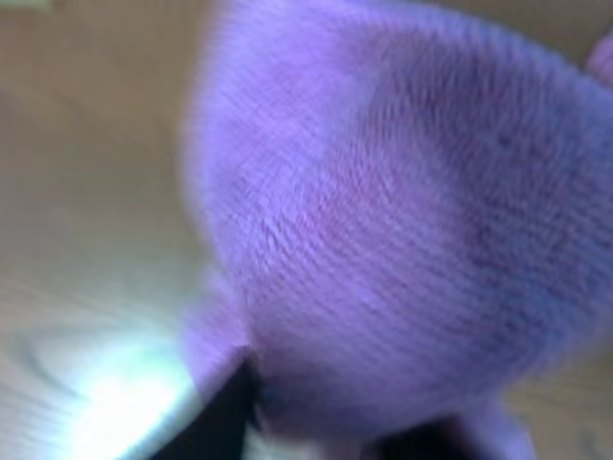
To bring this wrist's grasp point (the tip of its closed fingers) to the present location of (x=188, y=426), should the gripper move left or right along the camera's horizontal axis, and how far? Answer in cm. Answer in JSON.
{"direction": "left", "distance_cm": 1.8}

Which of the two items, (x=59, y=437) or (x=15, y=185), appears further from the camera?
(x=15, y=185)

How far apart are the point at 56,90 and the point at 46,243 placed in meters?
0.150

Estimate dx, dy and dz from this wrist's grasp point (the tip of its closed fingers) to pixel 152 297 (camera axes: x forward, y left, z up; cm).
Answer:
(28.0, 14.0, -2.6)

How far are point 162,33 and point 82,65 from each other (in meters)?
0.084

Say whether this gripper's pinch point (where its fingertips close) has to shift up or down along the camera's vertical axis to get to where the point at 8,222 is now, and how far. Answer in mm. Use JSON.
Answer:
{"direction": "up", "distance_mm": 41}

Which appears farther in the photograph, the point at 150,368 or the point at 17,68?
the point at 17,68

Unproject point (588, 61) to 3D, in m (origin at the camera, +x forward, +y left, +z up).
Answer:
(0.405, -0.282, 0.168)

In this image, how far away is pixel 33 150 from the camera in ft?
1.295

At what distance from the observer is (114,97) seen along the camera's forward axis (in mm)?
402

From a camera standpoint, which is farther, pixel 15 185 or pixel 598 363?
pixel 15 185

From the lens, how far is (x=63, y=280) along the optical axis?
1.238ft

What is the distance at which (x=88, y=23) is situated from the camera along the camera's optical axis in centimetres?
41.3

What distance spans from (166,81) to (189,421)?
40.2 cm

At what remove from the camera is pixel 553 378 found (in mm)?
364

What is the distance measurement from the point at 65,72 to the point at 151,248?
0.647 feet

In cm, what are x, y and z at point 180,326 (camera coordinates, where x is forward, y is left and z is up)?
(37.1, 11.2, -8.6)

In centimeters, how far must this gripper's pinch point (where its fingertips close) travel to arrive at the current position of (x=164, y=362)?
31.1

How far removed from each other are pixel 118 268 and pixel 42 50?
0.233 metres

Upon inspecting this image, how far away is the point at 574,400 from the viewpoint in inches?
14.22

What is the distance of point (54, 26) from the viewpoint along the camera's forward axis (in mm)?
413

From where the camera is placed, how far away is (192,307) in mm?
374

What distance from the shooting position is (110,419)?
0.360m

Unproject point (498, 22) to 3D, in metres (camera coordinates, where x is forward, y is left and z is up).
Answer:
(0.412, -0.194, 0.210)

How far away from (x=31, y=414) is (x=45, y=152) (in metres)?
0.236
